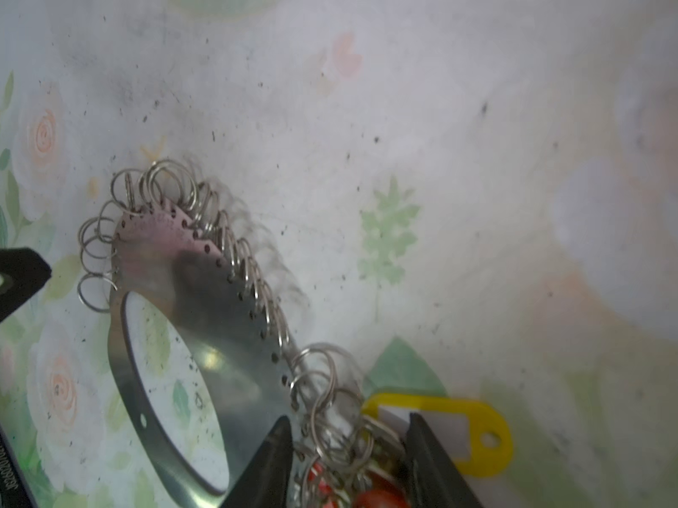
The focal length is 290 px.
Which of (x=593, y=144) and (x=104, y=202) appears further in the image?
(x=104, y=202)

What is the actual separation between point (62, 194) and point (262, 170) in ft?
0.597

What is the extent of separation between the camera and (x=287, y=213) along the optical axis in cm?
12.2

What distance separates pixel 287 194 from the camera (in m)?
0.122

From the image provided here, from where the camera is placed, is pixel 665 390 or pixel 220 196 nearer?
pixel 665 390

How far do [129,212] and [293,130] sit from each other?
116 millimetres

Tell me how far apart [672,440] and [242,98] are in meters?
0.182

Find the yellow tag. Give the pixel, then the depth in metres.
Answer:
(476, 464), 0.086 metres

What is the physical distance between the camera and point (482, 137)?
0.089m

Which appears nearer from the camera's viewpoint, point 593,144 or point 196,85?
point 593,144

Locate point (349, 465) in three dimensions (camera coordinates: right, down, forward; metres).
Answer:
(0.004, 0.074, 0.103)

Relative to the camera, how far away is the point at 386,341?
10.1cm

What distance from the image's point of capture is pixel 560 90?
81 mm

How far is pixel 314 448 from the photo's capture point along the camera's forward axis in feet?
0.362

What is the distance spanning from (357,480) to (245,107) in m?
0.152

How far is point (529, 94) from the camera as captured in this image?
0.276 ft

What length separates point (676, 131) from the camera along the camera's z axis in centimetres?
6.9

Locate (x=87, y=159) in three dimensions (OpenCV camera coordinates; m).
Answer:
(-0.165, -0.058, 0.197)
